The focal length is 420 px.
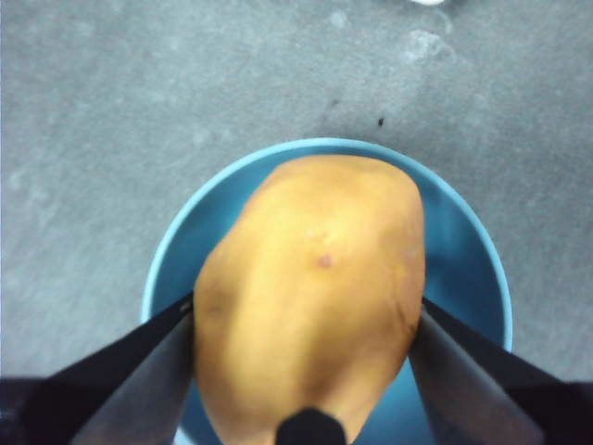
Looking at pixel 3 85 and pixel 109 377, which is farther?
pixel 3 85

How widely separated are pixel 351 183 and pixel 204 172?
4.52 inches

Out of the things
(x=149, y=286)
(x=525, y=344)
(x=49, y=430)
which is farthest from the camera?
(x=525, y=344)

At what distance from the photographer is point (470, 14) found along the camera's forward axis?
0.681 feet

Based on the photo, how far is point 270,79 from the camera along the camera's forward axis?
208 mm

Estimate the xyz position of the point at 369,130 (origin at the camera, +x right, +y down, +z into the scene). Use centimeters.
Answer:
(3.2, -4.4, 20.3)

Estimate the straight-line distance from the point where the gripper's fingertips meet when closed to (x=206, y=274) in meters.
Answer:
0.04

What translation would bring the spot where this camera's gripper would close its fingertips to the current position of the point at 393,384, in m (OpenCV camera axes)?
(0.037, 0.042, 0.040)

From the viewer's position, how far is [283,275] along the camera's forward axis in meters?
0.09

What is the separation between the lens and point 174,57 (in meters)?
0.21

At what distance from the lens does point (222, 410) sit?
0.304ft

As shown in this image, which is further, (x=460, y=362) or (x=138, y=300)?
(x=138, y=300)

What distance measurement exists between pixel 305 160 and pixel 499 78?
0.447 ft

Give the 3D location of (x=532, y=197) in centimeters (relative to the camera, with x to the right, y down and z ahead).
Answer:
(10.7, -1.1, 19.7)

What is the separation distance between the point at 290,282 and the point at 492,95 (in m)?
0.16

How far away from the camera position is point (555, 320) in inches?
7.48

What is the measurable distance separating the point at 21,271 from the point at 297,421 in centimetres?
19.1

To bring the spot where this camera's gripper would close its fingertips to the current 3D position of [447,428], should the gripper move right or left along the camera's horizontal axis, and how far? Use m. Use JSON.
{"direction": "right", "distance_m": 0.034}

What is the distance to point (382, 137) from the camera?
20.2 centimetres

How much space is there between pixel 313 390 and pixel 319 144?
0.285 feet

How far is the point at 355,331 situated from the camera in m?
0.09

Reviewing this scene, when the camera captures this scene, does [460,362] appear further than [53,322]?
No

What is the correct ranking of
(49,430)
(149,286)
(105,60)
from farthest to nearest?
(105,60) → (149,286) → (49,430)

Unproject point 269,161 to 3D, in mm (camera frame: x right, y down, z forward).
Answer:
(-12, -21, 149)

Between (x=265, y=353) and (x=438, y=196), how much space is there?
0.09m

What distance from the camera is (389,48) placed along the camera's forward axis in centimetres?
20.7

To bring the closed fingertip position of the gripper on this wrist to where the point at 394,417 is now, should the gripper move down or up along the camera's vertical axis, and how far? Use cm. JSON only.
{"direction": "down", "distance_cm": 5.1}
